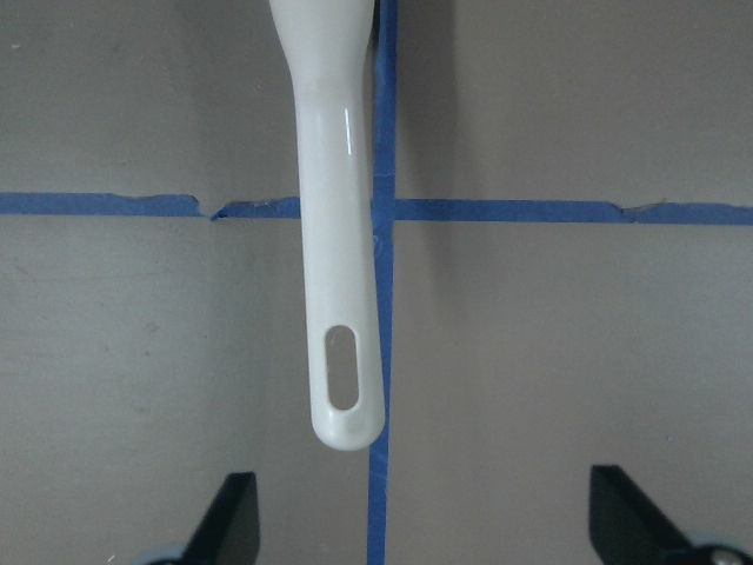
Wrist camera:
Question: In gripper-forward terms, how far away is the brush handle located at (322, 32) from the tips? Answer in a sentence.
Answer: The forward distance from the fingertips along the approach axis to the brush handle located at (322, 32) is 3.0 cm.

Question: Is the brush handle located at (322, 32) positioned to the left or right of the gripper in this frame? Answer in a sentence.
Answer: The brush handle located at (322, 32) lies to the gripper's left.

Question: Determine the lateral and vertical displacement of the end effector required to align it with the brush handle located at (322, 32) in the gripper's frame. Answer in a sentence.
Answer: To center the brush handle located at (322, 32) on the tool axis, the gripper moves 3.0 cm to the left and 13.7 cm up.

